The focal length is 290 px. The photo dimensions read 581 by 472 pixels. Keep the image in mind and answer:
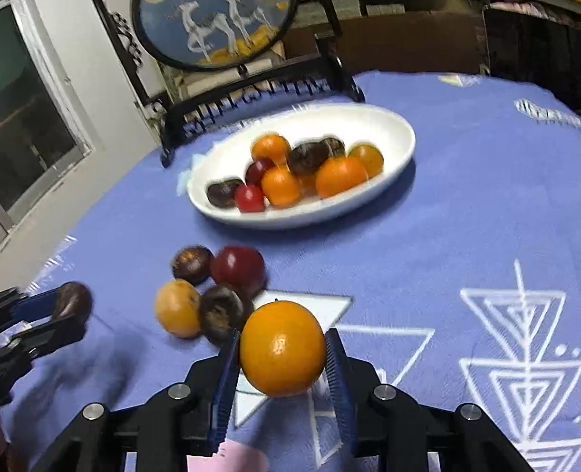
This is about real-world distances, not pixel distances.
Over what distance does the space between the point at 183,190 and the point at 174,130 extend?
21.7 centimetres

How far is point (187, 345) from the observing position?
200 mm

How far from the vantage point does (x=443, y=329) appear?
157 mm

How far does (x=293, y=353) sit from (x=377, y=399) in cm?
3.7

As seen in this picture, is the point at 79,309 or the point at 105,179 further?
the point at 105,179

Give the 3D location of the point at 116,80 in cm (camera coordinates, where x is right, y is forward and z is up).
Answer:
(-86.8, 114.5, 82.0)

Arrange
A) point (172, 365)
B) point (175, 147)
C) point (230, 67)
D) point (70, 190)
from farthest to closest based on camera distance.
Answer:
point (70, 190), point (175, 147), point (230, 67), point (172, 365)

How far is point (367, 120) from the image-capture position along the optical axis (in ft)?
1.149

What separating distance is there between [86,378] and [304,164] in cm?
27.6

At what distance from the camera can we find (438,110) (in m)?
0.386

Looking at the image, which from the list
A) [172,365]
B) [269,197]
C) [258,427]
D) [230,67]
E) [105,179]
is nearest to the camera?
[258,427]

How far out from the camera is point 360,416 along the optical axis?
0.068m

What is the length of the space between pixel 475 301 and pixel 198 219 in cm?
28.8

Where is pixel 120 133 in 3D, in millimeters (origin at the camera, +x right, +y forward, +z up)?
(-852, 1240, 538)

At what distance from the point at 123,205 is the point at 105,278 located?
0.182 metres

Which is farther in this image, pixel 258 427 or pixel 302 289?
pixel 302 289

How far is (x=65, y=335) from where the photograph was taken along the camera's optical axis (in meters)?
0.131

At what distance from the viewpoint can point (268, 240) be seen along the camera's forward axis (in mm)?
264

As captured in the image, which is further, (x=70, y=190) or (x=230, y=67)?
(x=70, y=190)

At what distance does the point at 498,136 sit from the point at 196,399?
411 mm

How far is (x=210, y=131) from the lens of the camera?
1.831 feet

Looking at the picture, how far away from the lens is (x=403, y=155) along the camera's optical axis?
0.256 meters

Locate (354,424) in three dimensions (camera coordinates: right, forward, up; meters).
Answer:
(0.018, 0.065, -0.050)
